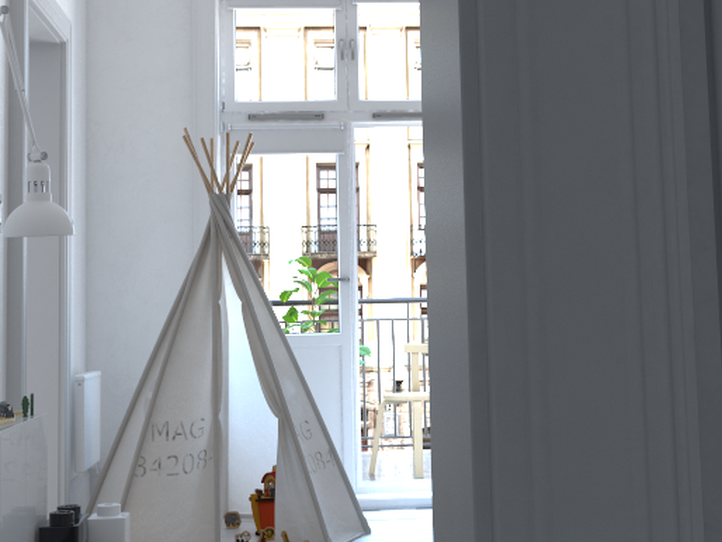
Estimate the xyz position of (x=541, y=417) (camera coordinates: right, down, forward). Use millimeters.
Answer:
(93, 75, 646)

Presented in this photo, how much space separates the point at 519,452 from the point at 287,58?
18.5ft

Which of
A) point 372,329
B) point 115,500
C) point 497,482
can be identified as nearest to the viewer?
point 497,482

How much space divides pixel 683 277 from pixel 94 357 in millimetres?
5449

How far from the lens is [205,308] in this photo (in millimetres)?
5192

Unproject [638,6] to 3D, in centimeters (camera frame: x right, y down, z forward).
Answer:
(15, -14, 66)

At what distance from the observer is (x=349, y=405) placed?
6083 millimetres

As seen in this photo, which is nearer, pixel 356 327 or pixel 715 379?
pixel 715 379

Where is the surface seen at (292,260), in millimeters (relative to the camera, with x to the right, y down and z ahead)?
(-331, -53, 6104)

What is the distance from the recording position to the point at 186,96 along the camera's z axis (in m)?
5.97

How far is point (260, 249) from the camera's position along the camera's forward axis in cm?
610

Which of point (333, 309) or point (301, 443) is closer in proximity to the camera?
point (301, 443)

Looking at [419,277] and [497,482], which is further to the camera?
[419,277]

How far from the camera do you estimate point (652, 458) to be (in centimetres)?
65

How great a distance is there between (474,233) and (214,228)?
4628 millimetres

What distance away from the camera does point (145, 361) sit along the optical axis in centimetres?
591

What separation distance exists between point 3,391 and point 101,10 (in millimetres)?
2416

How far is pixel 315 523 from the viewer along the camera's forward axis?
494cm

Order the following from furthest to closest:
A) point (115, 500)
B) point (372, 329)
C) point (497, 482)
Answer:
point (372, 329) → point (115, 500) → point (497, 482)

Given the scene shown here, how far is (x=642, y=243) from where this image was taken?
2.15 ft

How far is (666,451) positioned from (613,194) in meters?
0.14

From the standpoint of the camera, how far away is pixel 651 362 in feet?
2.14

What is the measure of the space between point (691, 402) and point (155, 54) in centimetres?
556
